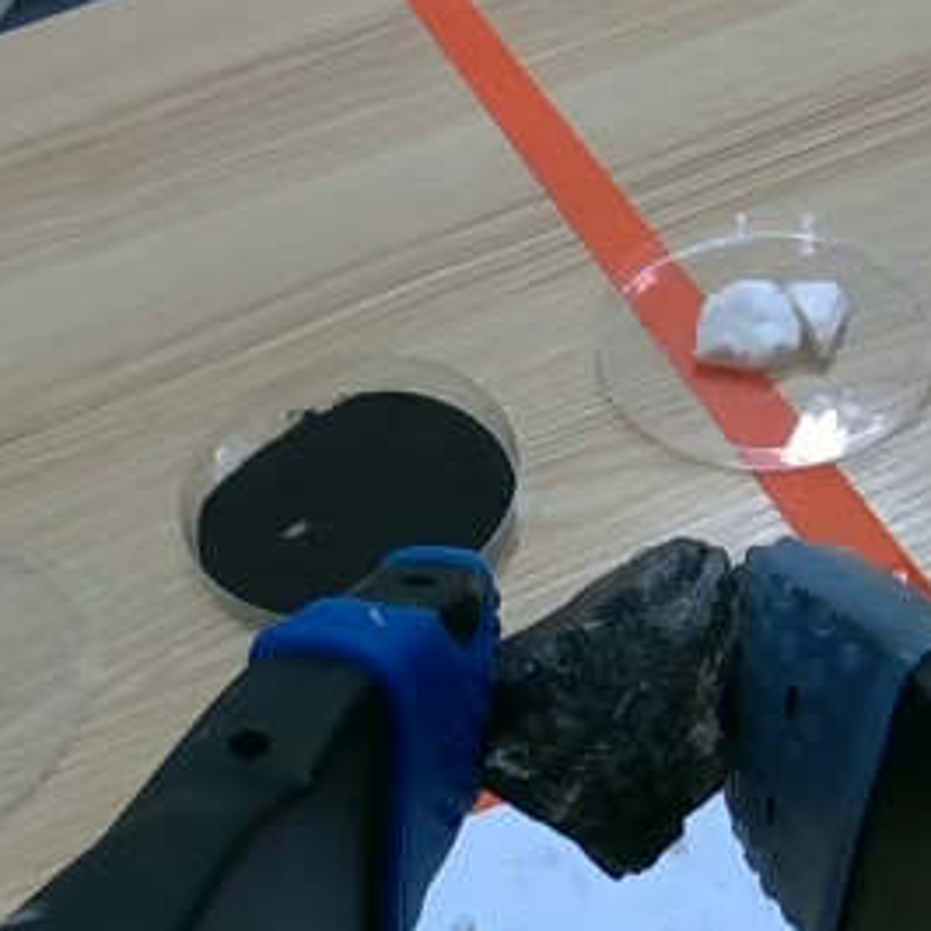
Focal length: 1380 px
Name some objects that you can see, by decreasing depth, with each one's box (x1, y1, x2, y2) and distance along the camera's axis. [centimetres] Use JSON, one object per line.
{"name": "white rock", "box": [784, 280, 847, 360], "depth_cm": 36.9}
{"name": "petri dish with black powder", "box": [182, 357, 518, 620], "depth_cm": 36.9}
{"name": "white rock", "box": [696, 280, 802, 371], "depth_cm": 36.8}

